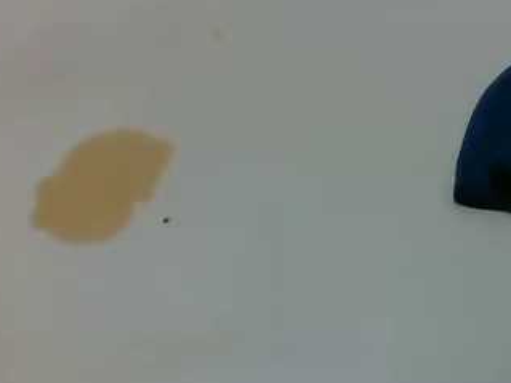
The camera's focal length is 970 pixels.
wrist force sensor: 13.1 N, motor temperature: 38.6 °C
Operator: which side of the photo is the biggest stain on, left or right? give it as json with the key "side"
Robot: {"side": "left"}
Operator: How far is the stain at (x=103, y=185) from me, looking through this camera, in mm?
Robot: 623 millimeters
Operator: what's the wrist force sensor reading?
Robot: the wrist force sensor reads 13.1 N.
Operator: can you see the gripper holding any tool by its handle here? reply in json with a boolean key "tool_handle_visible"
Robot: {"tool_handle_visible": false}
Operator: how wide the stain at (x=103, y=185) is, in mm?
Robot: 97 millimeters
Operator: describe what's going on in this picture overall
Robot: it's a mostly bare, pale surface with a tan blotch on it, plus a tiny dark speck close by and a much smaller faint spot near the top. a dark blue rounded thing with a black lower edge pokes in from one side.
